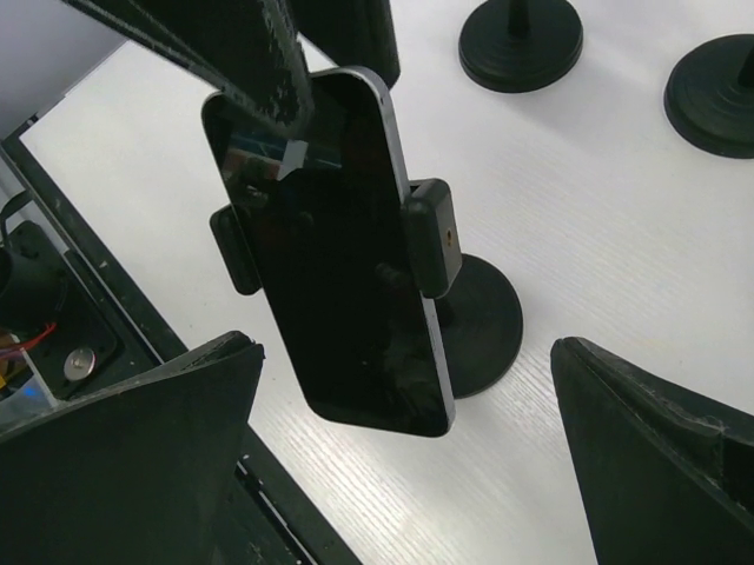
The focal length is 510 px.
**Question:** If I pad the canvas so the black base plate at [741, 123] ends up centred, which side needs no padding, right or left?
[A] right
[B] left
**Answer:** B

**Question:** If the black base plate at [741, 123] is the target, which direction of camera turn would worsen the aim, left or right?
[A] right
[B] left
**Answer:** B

